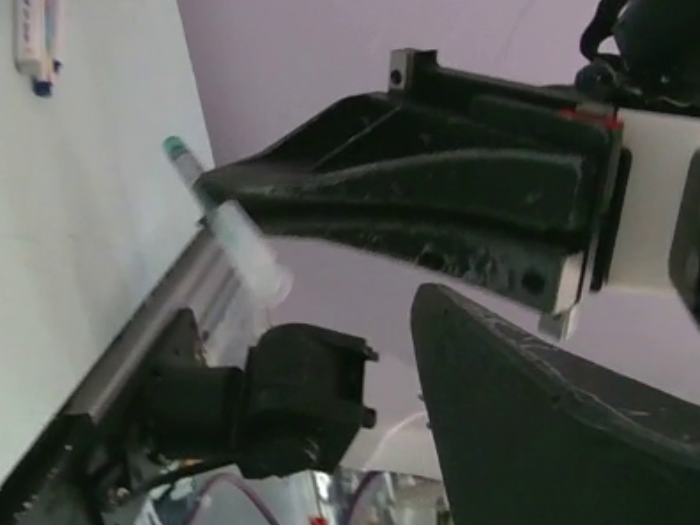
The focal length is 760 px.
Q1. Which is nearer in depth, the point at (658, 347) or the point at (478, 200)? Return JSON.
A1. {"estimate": "point at (478, 200)"}

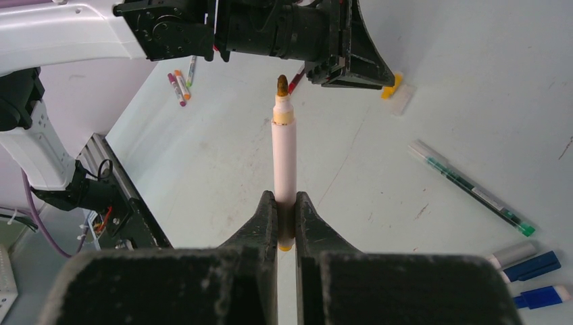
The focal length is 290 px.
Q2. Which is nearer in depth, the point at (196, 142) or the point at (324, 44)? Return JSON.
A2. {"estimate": "point at (324, 44)"}

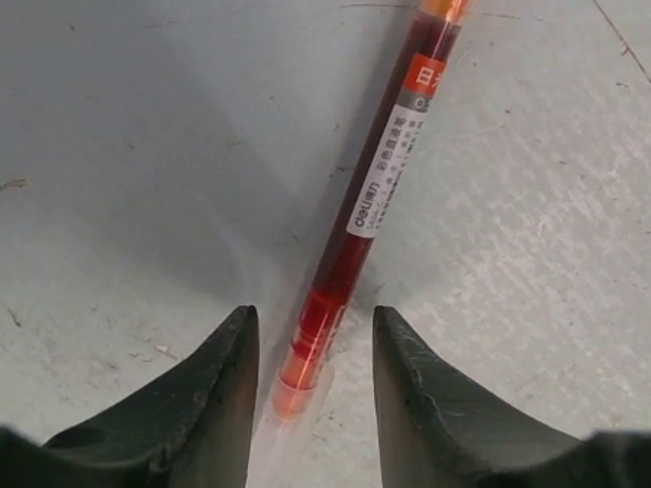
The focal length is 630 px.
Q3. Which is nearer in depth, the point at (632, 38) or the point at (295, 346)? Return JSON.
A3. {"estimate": "point at (632, 38)"}

